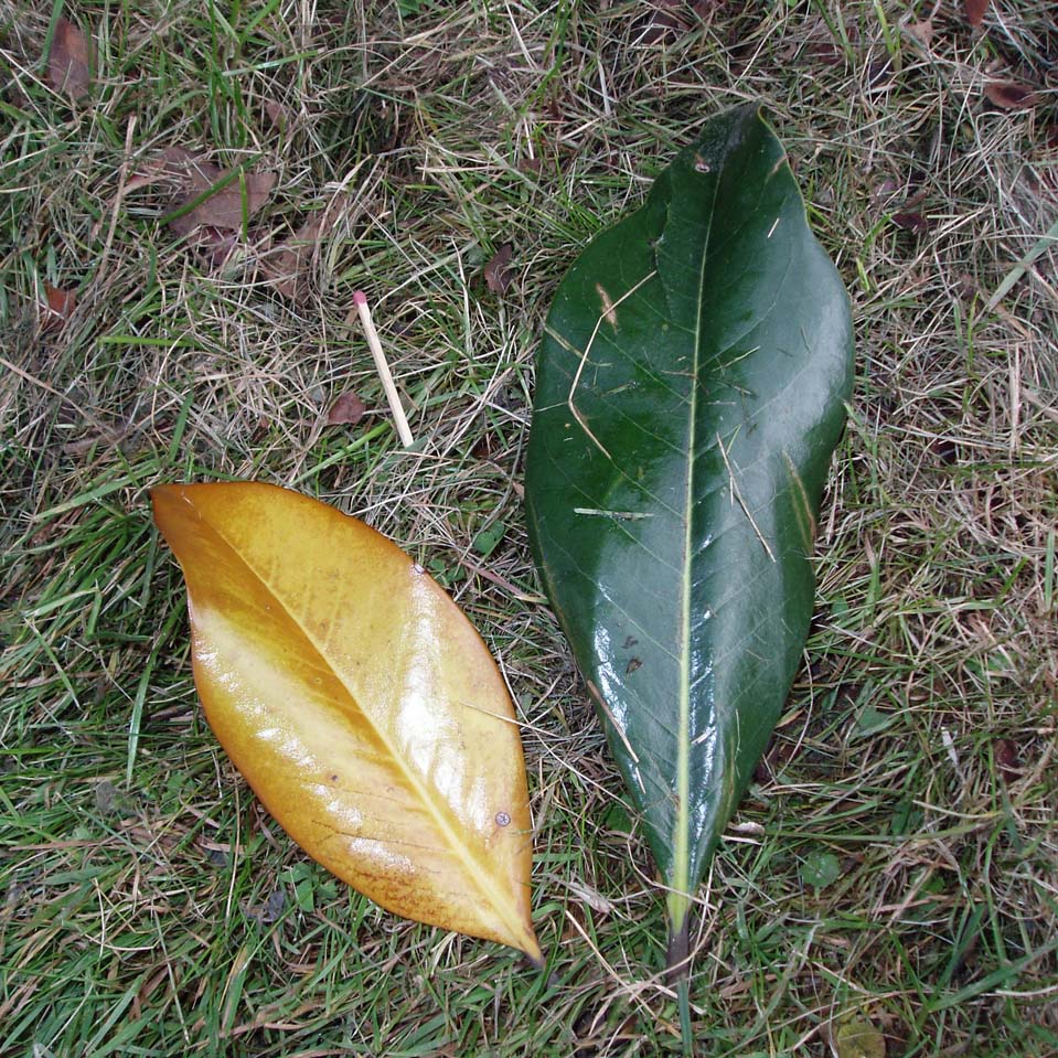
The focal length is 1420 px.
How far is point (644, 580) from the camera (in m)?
0.37
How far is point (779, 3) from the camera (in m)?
0.41
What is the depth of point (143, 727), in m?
0.40
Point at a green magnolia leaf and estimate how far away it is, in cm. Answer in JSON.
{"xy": [691, 477], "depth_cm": 36.6}
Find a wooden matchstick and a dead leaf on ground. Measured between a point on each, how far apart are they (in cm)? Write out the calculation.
Wooden matchstick: at (383, 370), depth ≈ 40.3 cm
Dead leaf on ground: at (212, 200), depth ≈ 41.7 cm
Gap in the image plane ≈ 7.3 cm
Depth gap = 41.7 - 40.3 = 1.4 cm
Straight-line distance = √(gap in the image plane² + depth gap²) = √(7.3² + 1.4²) = 7.4 cm
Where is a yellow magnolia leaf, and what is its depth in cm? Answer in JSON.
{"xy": [356, 704], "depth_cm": 36.8}
